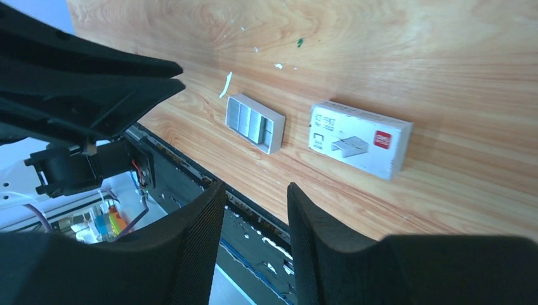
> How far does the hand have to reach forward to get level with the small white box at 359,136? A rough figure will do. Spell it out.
two centimetres
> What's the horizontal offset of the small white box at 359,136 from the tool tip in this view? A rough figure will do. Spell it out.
six centimetres right
